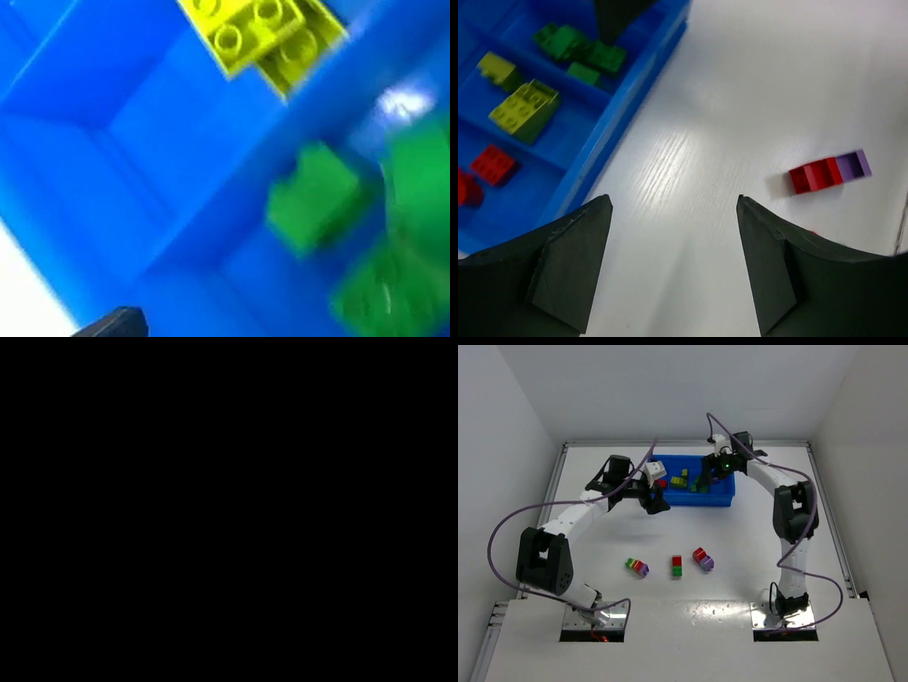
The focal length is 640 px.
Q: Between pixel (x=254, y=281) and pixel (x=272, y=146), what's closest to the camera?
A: pixel (x=272, y=146)
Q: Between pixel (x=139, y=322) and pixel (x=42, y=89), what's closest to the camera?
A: pixel (x=139, y=322)
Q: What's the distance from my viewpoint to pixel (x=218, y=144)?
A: 26.2cm
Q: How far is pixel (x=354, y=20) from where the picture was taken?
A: 23.6cm
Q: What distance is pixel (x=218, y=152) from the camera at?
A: 26.1cm
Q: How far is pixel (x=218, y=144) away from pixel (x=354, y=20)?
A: 7.2cm
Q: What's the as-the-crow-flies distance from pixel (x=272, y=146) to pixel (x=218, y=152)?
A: 6.6cm
